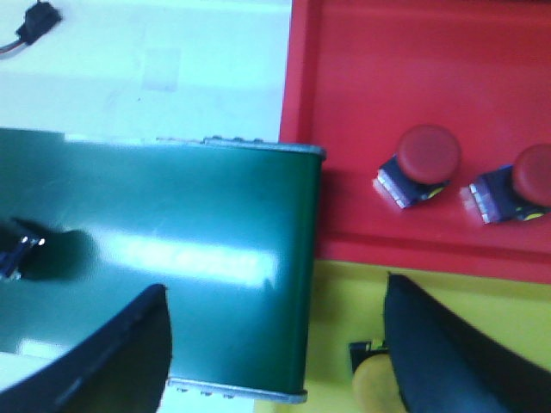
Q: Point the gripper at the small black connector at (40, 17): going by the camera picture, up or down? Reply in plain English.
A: It has to go up to point at the small black connector at (40, 17).
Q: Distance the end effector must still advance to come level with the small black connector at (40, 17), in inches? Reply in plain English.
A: The small black connector at (40, 17): 12.1 inches.
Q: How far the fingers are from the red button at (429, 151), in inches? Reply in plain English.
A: The gap is 7.1 inches.
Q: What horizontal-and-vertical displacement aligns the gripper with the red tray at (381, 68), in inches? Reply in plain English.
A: 3.4 inches right and 1.8 inches up in the end effector's frame.
